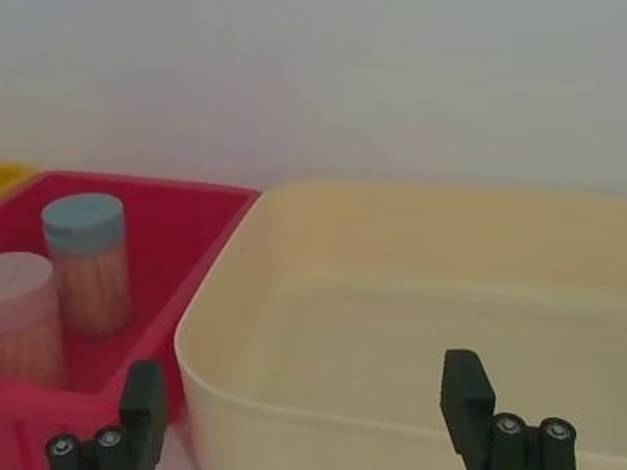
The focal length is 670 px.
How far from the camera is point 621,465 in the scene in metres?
0.229

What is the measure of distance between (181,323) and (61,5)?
11.61 inches

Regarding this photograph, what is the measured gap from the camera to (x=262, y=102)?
0.462 metres

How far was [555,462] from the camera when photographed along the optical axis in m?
0.139

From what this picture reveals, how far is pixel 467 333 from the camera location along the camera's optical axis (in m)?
0.405

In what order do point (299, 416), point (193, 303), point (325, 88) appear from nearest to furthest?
1. point (299, 416)
2. point (193, 303)
3. point (325, 88)

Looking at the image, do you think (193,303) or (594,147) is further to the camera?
(594,147)

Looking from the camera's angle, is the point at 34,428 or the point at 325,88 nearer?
the point at 34,428

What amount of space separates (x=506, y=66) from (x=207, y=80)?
0.652ft

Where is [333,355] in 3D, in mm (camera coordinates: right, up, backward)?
(11, -70, -387)

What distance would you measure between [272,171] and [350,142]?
62 mm

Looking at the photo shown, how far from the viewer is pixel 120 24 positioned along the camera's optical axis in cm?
45.8

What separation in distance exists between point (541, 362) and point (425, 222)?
0.109 metres

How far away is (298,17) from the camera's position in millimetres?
429

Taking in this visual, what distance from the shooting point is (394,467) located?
24.3 centimetres

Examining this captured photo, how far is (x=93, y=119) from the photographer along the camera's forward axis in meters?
0.499

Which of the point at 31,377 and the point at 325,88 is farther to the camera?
the point at 325,88

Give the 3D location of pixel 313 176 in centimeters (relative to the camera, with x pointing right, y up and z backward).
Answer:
(-0.1, 4.2, -47.9)

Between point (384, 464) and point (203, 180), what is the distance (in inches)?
11.93

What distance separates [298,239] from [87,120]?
19.7 cm

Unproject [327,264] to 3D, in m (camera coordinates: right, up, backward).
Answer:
(0.008, -0.020, -0.446)

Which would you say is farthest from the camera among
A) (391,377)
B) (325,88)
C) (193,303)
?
(325,88)

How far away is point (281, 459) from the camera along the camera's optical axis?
0.830 ft
